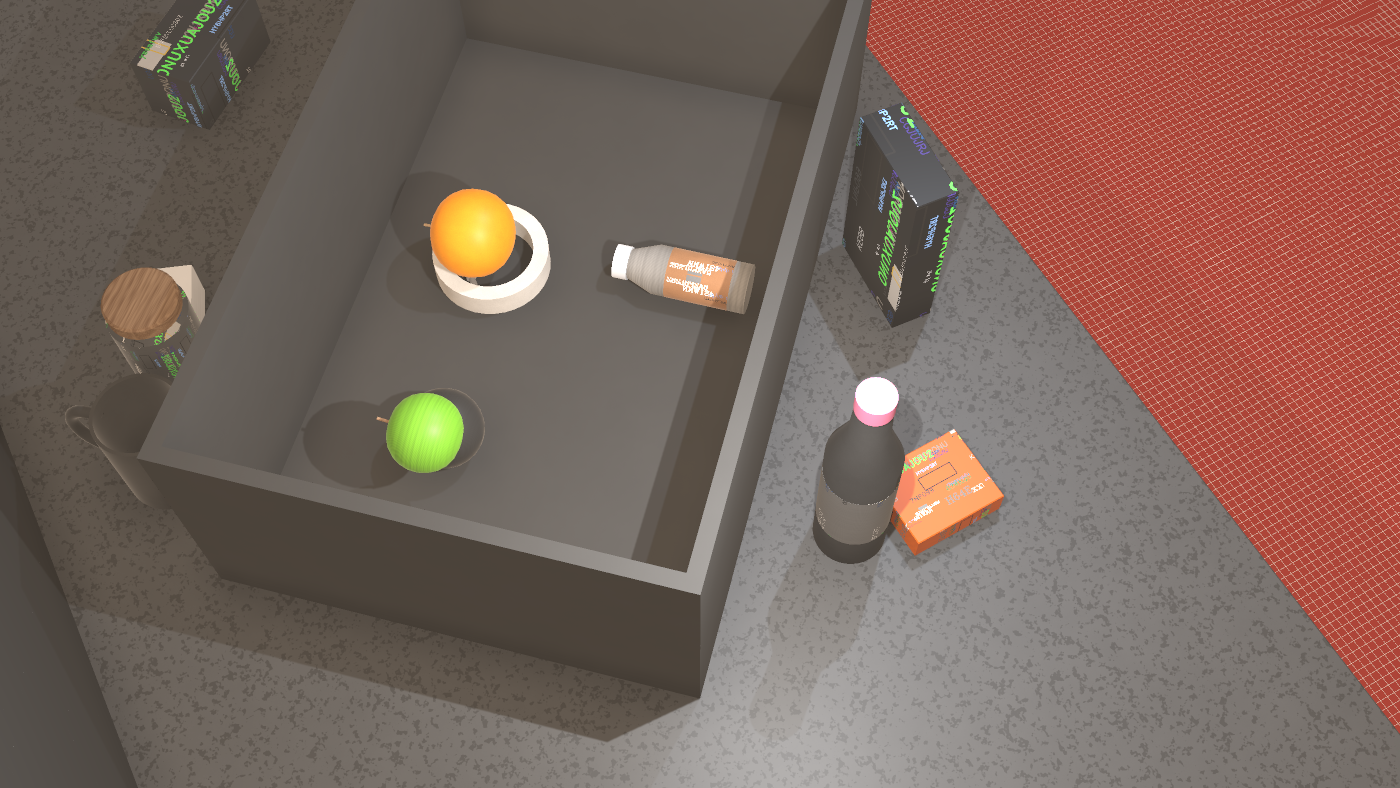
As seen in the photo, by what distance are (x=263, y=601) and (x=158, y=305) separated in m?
0.25

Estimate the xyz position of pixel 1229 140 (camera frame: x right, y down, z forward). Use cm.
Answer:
(81.6, -39.1, 243.4)

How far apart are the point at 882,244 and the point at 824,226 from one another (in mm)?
106

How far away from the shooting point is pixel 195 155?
1.48 metres

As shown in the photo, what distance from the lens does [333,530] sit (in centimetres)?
110.9

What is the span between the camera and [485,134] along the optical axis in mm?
1489

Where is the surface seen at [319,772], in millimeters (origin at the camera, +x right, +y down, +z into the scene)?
(-290, 288, 1202)

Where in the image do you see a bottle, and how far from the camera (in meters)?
[860,477], 1.154 meters

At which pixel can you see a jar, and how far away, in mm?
(150,320), 1232 mm

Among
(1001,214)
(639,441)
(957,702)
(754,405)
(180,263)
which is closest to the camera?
(754,405)

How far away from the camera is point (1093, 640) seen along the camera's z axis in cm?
125.3

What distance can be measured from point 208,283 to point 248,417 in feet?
0.78

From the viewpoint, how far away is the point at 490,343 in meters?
1.38

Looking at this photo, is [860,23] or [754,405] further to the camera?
[860,23]

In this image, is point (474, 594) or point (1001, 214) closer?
point (474, 594)

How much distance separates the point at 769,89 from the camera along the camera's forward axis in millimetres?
1496

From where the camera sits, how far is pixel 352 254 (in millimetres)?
1369

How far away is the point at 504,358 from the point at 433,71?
297mm

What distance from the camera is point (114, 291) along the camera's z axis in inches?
49.00
